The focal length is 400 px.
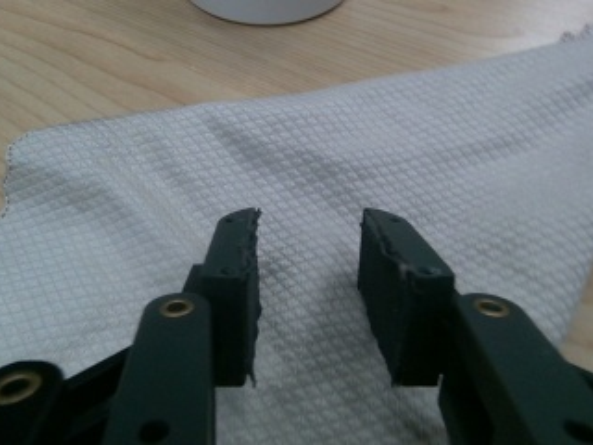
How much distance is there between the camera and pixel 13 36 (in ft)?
0.545

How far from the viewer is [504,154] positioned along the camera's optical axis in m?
0.134

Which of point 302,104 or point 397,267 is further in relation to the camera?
point 302,104

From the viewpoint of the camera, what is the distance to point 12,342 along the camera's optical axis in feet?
0.327

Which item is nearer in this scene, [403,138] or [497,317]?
[497,317]

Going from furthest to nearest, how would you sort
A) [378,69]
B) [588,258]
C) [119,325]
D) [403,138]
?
[378,69] → [403,138] → [588,258] → [119,325]

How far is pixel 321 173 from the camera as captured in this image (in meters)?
0.125

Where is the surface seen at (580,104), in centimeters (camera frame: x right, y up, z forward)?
(9.8, 4.1, 14.3)

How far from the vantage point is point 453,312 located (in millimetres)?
70

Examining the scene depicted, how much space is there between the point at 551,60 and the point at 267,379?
15.3 cm

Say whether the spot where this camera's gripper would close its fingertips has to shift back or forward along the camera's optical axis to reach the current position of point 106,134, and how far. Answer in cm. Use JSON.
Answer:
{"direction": "forward", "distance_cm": 2.0}

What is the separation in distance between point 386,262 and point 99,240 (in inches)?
3.30

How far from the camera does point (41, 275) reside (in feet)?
0.358

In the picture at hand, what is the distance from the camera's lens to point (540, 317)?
0.092 metres

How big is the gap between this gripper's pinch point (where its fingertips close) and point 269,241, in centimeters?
1.7

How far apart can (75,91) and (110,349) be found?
0.359 ft

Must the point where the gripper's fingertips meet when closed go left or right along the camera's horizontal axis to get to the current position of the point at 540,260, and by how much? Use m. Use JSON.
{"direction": "right", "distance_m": 0.055}

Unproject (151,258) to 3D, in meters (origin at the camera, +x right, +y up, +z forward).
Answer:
(-0.040, -0.010, 0.108)

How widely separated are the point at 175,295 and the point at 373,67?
0.130 meters

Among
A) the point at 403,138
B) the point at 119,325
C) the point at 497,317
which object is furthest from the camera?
the point at 403,138

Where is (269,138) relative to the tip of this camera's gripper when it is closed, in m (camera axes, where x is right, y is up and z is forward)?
(-0.012, 0.033, 0.015)

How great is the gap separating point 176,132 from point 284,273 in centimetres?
6.5

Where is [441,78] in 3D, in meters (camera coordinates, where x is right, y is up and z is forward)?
(0.053, 0.053, 0.150)

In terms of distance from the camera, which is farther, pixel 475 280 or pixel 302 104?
pixel 302 104

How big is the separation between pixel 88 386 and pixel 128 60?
0.140 meters

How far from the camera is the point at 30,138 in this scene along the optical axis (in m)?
0.129

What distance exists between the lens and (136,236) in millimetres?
113
